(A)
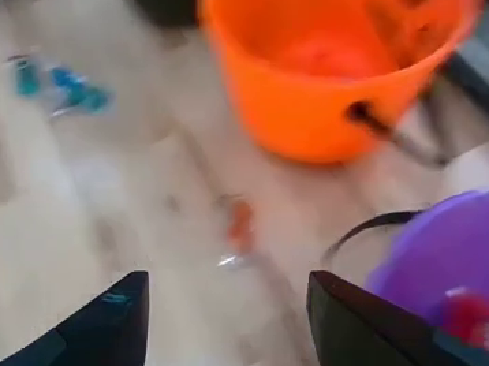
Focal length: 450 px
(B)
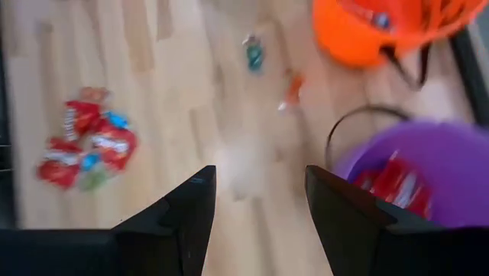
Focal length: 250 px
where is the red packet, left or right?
Left
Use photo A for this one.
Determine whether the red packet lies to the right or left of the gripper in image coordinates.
Right
